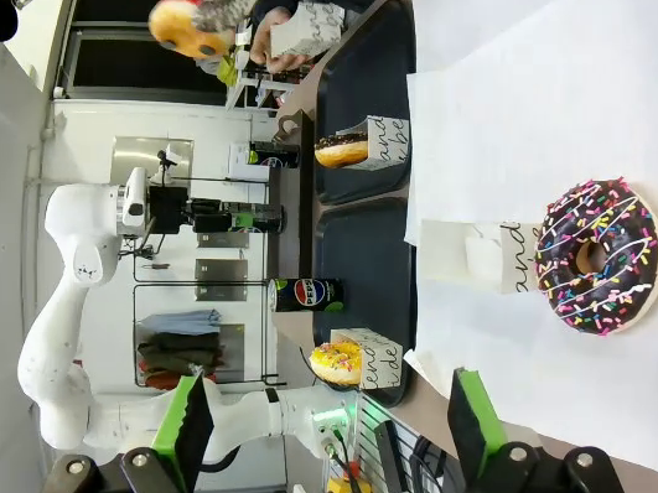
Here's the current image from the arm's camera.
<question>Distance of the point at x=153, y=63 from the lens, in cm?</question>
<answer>343.3</answer>
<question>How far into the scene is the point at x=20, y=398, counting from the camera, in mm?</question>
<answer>2795</answer>
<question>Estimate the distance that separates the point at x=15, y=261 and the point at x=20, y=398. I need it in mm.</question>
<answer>1082</answer>
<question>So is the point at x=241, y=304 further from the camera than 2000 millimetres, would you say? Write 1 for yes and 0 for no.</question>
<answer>1</answer>
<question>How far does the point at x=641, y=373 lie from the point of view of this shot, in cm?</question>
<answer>22.3</answer>
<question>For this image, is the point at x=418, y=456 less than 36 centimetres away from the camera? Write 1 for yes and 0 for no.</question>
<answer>0</answer>
